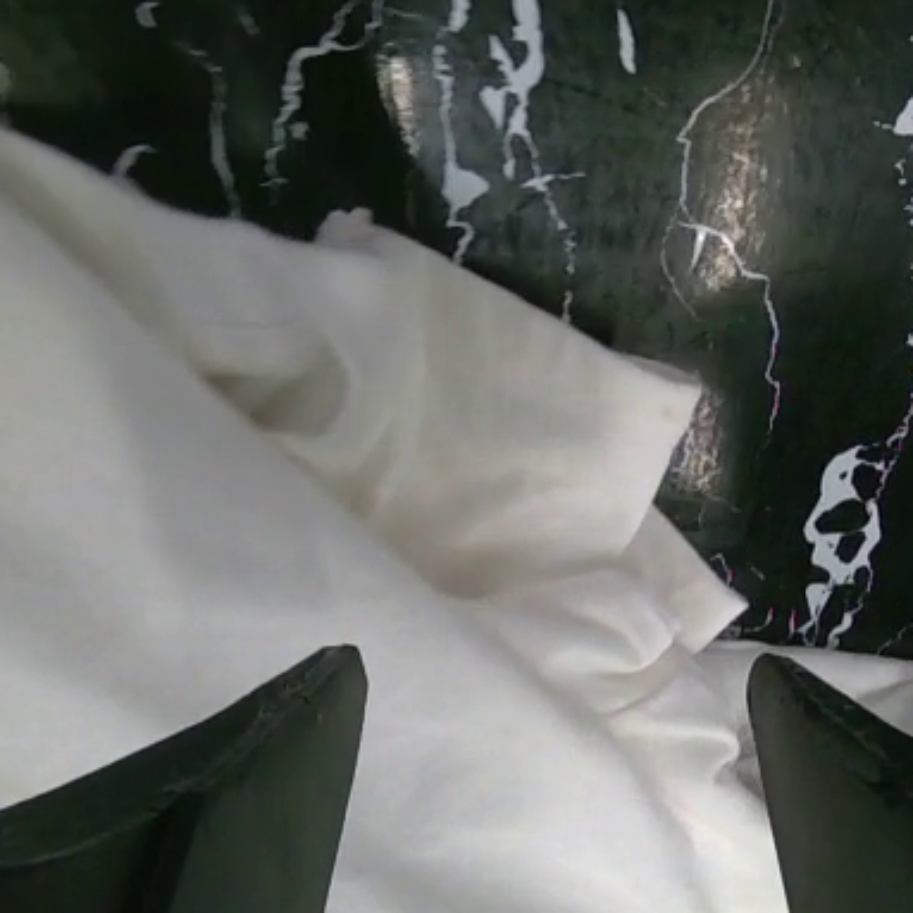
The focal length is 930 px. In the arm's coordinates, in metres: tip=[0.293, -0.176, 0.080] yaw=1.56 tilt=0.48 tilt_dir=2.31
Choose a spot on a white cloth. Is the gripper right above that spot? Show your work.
White cloth: pixel (139, 454)
Going straight down, the gripper lands at: (467, 527)
Offset right in the image: about -0.057 m
Offset up in the image: about 0.026 m
Image right, in the arm's axes = (cos(yaw), sin(yaw)) = (cos(1.56), sin(1.56)) = (0.011, 1.000)
Image up, in the arm's axes = (-sin(yaw), cos(yaw)) = (-1.000, 0.011)
Move = offset right * image right + offset up * image up = -0.057 * (0.011, 1.000) + 0.026 * (-1.000, 0.011) = (-0.027, -0.057) m
Target = tip + move = (0.293, -0.176) + (-0.027, -0.057) = (0.266, -0.233) m
Distance to move = sqrt((-0.027)^2 + (-0.057)^2) = 0.063 m
Lined up (within 0.02 m)? 0.063 >= 0.02, so no
